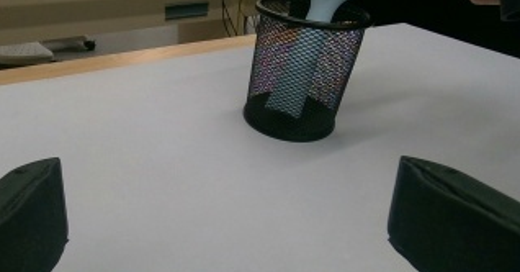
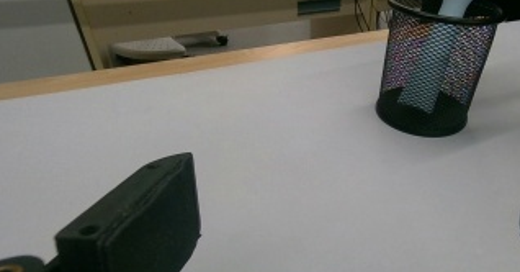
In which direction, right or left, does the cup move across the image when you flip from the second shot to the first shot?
left
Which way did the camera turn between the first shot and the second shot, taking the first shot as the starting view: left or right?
left
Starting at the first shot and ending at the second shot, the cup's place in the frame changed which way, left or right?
right
